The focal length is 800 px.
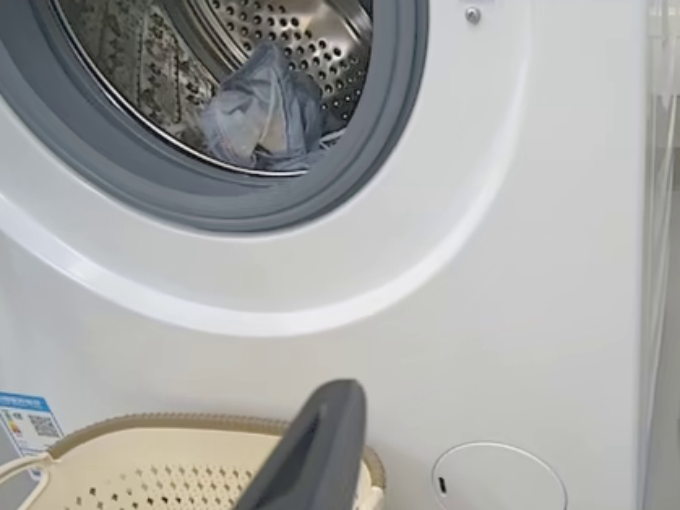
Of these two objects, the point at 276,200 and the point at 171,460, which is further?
the point at 171,460

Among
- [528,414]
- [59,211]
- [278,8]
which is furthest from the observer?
[278,8]

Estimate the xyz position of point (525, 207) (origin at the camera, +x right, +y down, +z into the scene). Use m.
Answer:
(0.105, -0.027, 0.445)

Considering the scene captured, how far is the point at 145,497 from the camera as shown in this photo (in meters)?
0.664

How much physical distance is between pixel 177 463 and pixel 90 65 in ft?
0.999

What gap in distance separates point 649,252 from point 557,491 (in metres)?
0.188

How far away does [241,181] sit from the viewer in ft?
1.941

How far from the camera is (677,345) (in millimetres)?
774

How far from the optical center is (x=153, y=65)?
2.398 ft

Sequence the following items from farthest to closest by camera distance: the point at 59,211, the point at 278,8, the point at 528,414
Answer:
the point at 278,8 → the point at 59,211 → the point at 528,414

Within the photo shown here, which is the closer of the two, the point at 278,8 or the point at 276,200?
the point at 276,200

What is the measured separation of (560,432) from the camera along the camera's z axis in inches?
20.34

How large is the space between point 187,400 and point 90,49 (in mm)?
274

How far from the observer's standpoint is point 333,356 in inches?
21.97

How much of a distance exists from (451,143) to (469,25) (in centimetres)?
7.0

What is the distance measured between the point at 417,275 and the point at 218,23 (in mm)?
414

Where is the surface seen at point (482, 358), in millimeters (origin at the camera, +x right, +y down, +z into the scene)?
(93, 67, 510)

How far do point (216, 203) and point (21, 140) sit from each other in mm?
142

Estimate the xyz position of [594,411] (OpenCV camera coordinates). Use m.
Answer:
(0.165, 0.102, 0.497)

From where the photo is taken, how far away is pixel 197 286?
59.5cm

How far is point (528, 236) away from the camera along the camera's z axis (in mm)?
452

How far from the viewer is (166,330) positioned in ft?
1.986

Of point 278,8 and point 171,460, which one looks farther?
point 278,8
